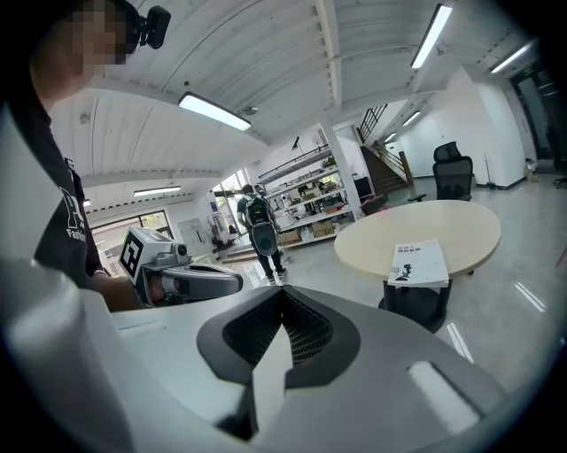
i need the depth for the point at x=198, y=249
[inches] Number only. 165.4
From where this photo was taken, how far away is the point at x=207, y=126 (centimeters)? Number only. 187.5
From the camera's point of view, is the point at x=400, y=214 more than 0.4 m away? yes
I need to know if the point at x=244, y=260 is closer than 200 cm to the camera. no
